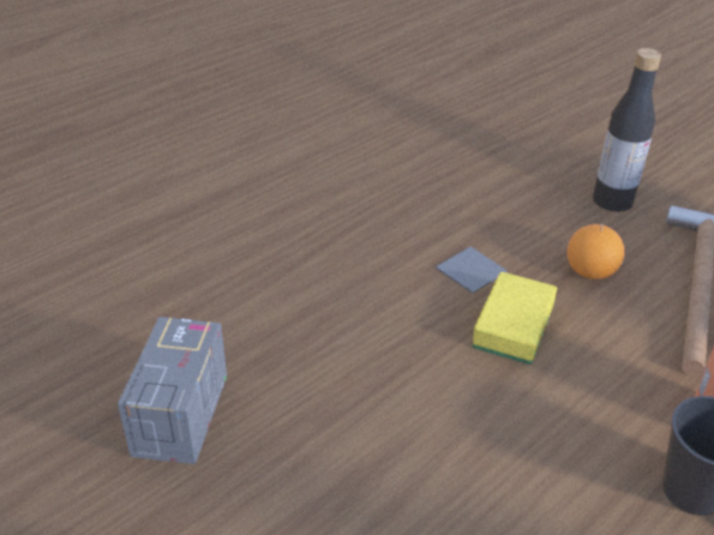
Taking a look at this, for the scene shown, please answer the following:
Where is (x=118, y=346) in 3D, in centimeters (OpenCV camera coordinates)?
(-27.1, 8.9, 100.6)

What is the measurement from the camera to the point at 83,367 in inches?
38.57

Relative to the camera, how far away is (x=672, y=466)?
81.7cm

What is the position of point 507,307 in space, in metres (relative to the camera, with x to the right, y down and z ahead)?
(0.177, 0.047, 1.015)

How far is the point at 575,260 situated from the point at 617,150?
0.623ft

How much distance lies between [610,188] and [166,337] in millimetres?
656

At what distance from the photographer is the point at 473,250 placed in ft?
3.761

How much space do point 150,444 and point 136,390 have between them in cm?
6.1

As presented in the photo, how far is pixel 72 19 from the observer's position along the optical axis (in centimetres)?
166.9

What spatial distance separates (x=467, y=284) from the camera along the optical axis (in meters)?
1.091

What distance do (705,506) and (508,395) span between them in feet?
0.766

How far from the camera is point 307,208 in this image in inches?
47.97

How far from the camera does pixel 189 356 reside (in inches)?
34.69

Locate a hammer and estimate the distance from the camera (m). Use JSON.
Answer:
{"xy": [702, 276], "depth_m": 1.076}

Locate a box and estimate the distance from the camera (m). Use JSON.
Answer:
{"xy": [174, 390], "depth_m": 0.846}

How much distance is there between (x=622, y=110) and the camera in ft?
3.743
